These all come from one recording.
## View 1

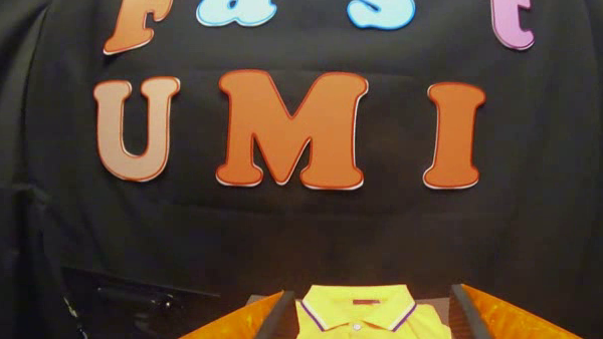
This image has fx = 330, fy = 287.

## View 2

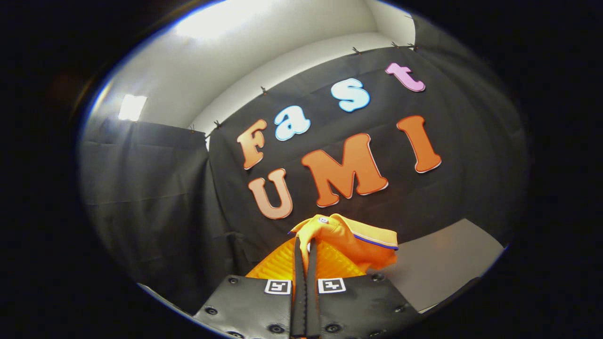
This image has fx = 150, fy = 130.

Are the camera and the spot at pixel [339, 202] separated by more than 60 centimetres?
Yes.

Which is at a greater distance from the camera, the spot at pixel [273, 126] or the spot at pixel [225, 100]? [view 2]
The spot at pixel [225, 100].

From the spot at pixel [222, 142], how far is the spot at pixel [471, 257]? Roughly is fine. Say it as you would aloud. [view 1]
Seventy-nine centimetres.

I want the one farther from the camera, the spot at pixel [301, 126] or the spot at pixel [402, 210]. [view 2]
The spot at pixel [301, 126].

